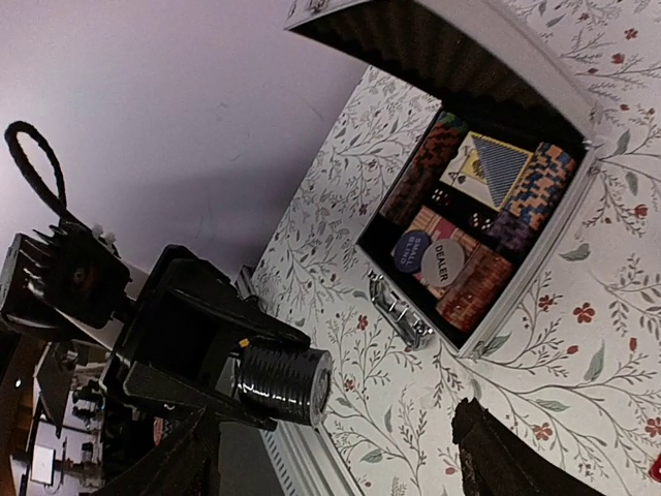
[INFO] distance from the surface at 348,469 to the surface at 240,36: 0.73 metres.
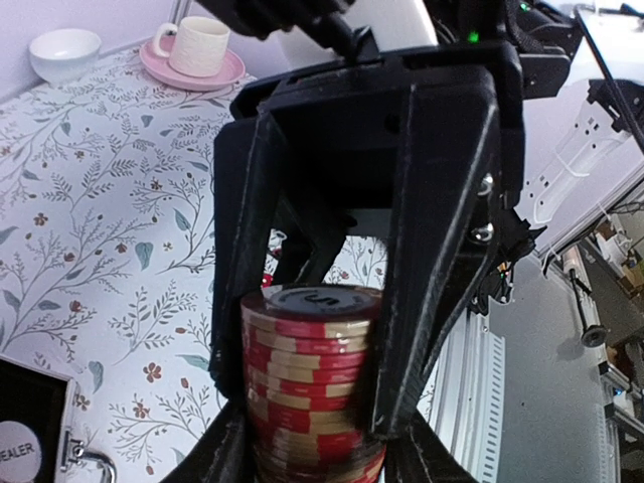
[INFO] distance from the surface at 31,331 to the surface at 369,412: 0.30 metres.
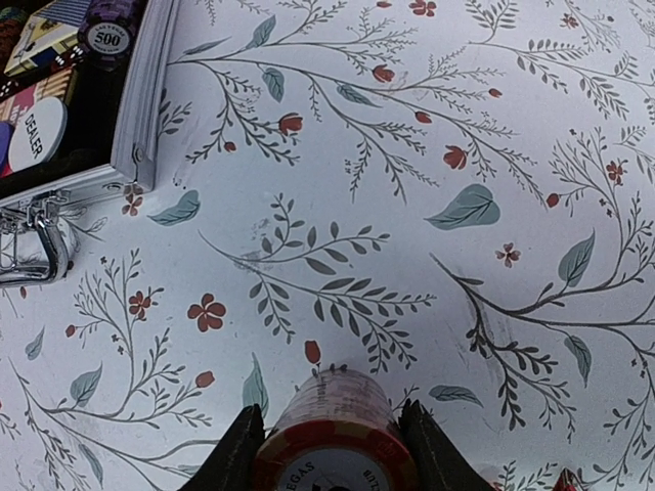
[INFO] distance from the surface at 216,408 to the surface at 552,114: 0.22 metres.
